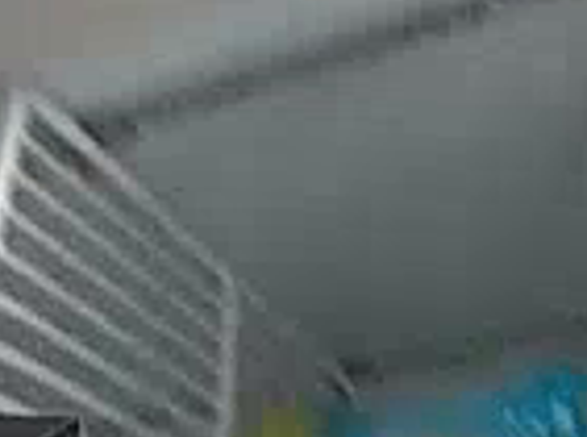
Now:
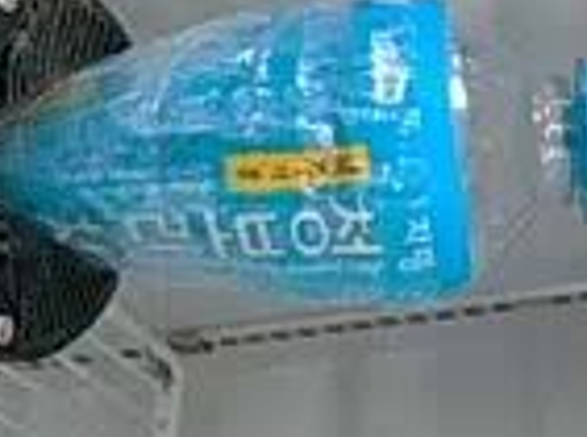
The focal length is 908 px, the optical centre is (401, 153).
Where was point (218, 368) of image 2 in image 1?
[382, 386]
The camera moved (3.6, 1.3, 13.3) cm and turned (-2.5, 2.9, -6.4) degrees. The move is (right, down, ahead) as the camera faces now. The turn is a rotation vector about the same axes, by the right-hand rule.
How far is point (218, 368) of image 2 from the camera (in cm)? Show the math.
Same point in image 1: (382, 386)
Lens distortion: small
With the camera's turn undone = (382, 386) rotated by (2.5, -2.9, 6.4) degrees = (313, 339)
Shift in x = 313 - 218 = 95 px
Pixels from centre = 313 - 401 = -88 px
Depth = (focal length * move right - pixels from centre * move ahead) / shift = (908 * 3.6 - (-88) * 13.3) / 95 = (3268.8 - (-1170.4)) / 95 = 4439.2 / 95 = 46.7 cm
